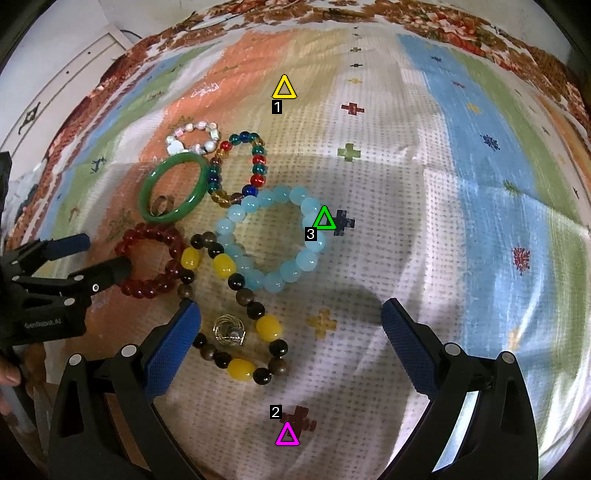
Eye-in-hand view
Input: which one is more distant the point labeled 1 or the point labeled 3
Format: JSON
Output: {"answer": "point labeled 1"}
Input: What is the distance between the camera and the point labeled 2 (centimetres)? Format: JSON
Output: {"answer_cm": 8.8}
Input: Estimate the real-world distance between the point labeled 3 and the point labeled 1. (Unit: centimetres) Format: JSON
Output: {"answer_cm": 17.2}
